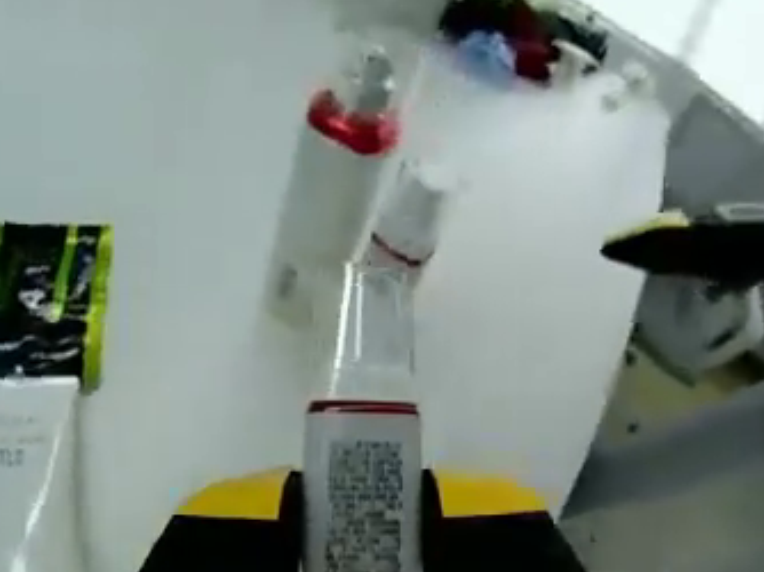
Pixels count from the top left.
gripper aperture needed for the small white bottle seen at column 351, row 133?
=> 4.1 cm
how far away is the small white bottle seen at column 351, row 133 from the camera in this shot
=> 20.2 cm
